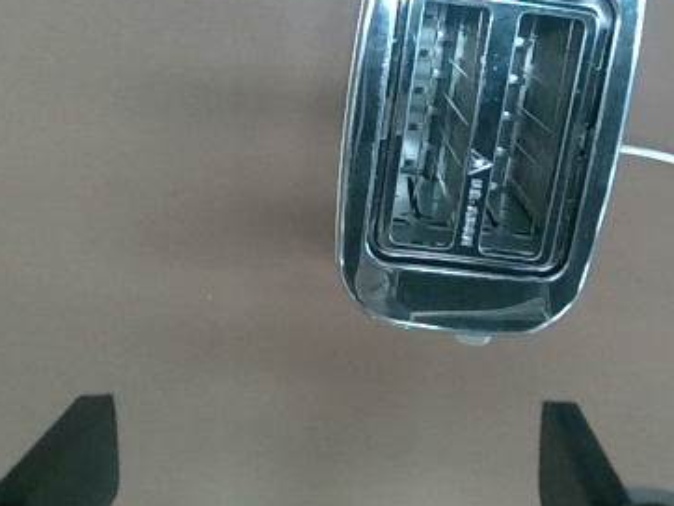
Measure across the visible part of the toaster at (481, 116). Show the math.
Physical span ≈ 15.5 cm
Endpoints: (346, 102), (622, 132)
Apparent span = √((622 - 346)² + (132 - 102)²) = 278 px
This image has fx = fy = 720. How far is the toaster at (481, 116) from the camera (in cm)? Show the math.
Distance from the camera = focal length · physical span / apparent span = 720 · 15.5 / 278 = 40.1 cm
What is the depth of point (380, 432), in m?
0.65
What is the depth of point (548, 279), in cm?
42.3
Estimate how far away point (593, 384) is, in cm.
64.2
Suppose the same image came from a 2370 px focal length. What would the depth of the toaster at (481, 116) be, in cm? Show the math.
Distance from the camera = focal length · physical span / apparent span = 2370 · 15.5 / 278 = 132.1 cm
